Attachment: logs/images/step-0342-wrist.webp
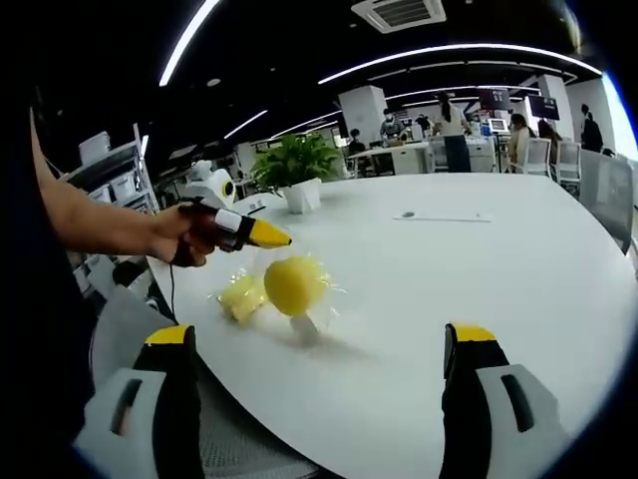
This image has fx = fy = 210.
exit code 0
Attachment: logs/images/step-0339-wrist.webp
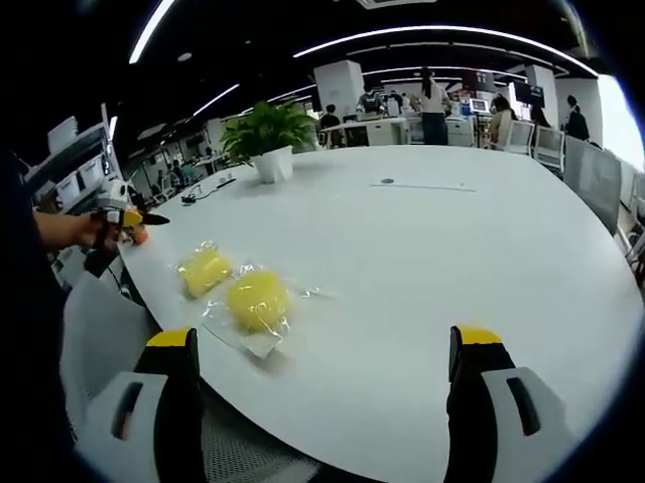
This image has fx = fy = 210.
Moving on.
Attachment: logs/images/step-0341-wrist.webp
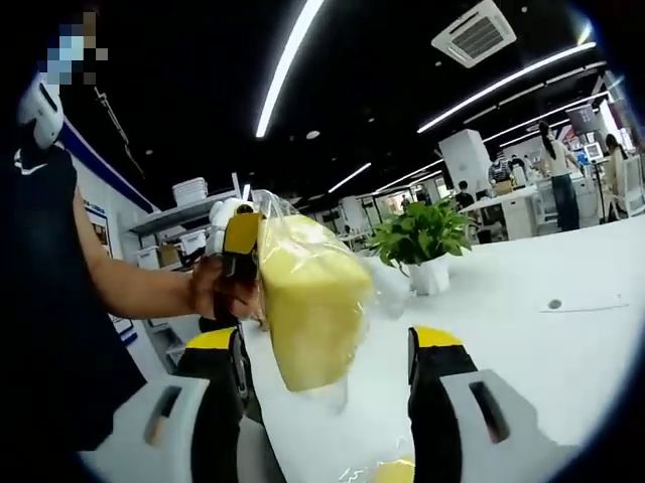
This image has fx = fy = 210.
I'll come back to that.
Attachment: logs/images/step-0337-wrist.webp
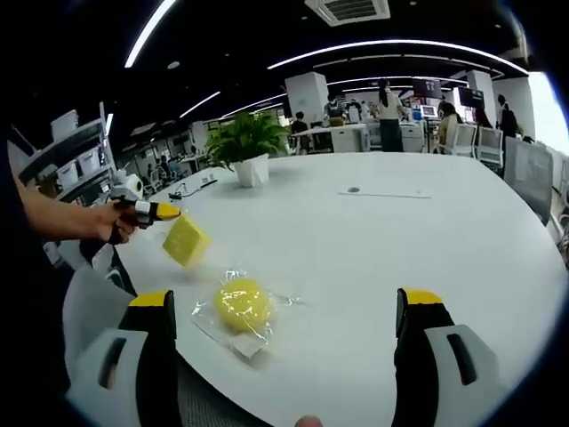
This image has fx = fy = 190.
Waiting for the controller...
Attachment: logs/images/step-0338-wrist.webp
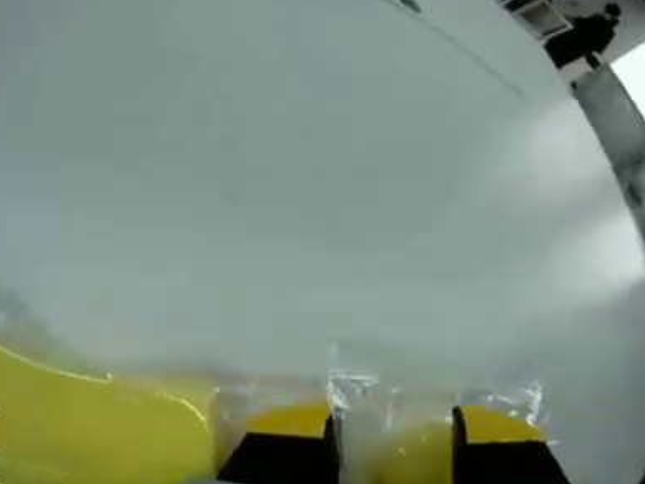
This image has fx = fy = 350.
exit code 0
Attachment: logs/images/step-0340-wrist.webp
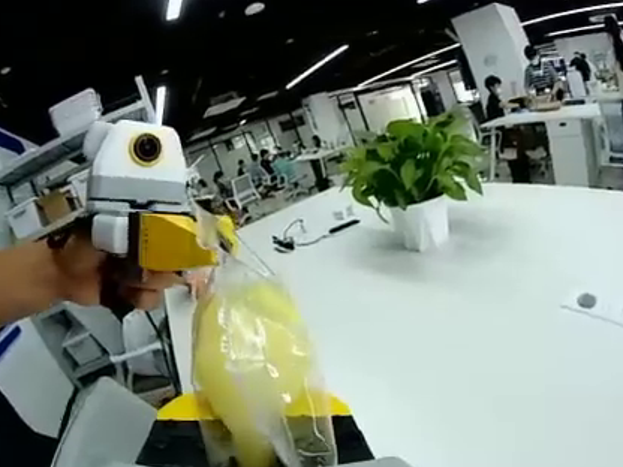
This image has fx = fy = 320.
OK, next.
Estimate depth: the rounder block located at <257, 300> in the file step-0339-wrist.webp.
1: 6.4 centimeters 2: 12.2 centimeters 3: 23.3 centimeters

3

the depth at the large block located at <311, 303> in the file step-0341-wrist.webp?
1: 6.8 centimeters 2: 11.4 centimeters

1

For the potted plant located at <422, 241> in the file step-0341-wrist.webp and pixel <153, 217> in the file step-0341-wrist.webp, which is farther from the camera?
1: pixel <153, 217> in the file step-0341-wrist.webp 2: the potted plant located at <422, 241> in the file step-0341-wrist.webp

1

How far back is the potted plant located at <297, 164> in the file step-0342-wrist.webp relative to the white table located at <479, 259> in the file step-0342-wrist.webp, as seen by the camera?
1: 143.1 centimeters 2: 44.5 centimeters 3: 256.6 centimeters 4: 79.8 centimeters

2

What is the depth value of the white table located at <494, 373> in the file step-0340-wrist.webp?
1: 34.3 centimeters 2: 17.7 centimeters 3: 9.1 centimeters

1

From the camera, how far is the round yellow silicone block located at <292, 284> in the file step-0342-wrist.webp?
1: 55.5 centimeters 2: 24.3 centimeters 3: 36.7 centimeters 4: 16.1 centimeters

2

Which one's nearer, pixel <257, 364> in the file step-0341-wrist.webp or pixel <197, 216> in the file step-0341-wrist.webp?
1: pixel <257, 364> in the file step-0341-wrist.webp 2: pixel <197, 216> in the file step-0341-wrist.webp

1

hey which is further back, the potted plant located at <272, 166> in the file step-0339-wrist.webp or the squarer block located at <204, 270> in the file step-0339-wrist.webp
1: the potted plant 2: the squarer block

1

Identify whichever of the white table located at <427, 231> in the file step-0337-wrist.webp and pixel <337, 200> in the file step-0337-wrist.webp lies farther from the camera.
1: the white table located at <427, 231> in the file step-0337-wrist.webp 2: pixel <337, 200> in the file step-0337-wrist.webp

2

